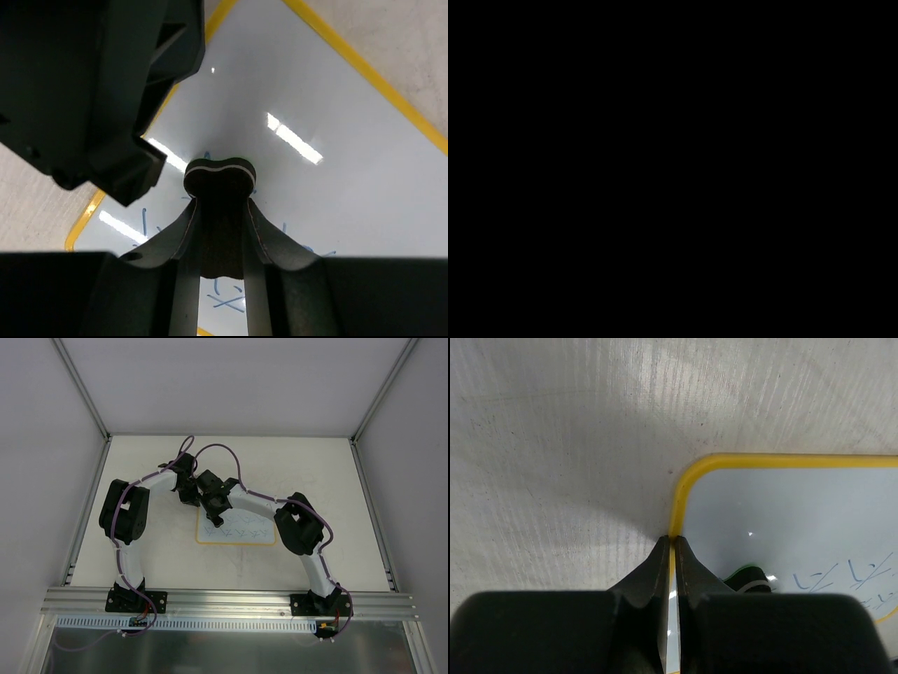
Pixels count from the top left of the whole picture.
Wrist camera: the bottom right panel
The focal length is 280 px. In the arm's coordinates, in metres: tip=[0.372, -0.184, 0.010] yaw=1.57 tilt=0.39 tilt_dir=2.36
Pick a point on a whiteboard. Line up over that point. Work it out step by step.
Whiteboard: pixel (786, 521)
Where the gripper would land: (659, 532)
Offset right in the picture ≈ 0.081 m
Offset up in the picture ≈ -0.004 m
Picture right, in the arm's axes = (cos(yaw), sin(yaw)) = (cos(1.57), sin(1.57)) = (0.001, 1.000)
Picture up, in the arm's axes = (-sin(yaw), cos(yaw)) = (-1.000, 0.001)
Move = offset right × picture right + offset up × picture up = 0.081 × (0.001, 1.000) + (-0.004) × (-1.000, 0.001) = (0.004, 0.081) m
New position = tip + move = (0.372, -0.184) + (0.004, 0.081) = (0.376, -0.103) m
Distance to move = √(0.004² + 0.081²) = 0.081 m
Already lined up (within 0.02 m)? 0.081 ≥ 0.02, so no
